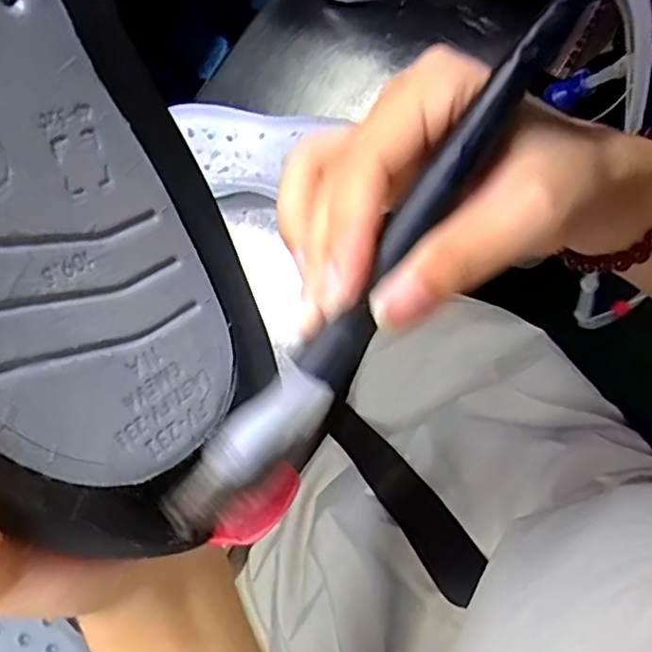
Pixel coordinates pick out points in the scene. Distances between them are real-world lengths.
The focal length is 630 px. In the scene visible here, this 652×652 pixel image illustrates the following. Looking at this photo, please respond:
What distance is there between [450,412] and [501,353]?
10.2 centimetres

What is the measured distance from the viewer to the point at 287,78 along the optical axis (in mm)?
583

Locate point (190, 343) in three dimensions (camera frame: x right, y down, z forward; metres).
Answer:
(-0.044, 0.006, 0.206)

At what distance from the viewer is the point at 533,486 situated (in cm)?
37.1

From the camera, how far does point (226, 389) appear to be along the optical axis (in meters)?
0.213

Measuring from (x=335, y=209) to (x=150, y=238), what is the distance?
0.216 ft

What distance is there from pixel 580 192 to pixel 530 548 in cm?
19.0

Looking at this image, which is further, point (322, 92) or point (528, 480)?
point (322, 92)

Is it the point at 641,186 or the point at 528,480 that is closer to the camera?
the point at 641,186

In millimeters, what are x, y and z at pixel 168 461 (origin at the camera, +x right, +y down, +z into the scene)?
(-48, 42, 193)

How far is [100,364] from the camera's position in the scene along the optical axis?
7.11 inches

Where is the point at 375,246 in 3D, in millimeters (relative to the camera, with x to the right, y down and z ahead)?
(13, -21, 168)

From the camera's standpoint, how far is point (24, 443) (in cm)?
15.9

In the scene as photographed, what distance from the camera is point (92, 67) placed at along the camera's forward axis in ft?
0.583

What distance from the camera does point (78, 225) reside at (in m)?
0.178

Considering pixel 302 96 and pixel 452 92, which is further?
pixel 302 96

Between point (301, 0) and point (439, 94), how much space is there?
50.1 centimetres

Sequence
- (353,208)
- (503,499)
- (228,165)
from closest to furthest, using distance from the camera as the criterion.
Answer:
(353,208)
(503,499)
(228,165)

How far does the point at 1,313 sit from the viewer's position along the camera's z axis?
6.22 inches

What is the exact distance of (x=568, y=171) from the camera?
17.9cm

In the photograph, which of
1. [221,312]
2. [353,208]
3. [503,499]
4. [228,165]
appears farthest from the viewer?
[228,165]

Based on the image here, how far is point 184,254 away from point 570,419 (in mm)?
322

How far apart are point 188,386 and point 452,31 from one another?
51.9 cm
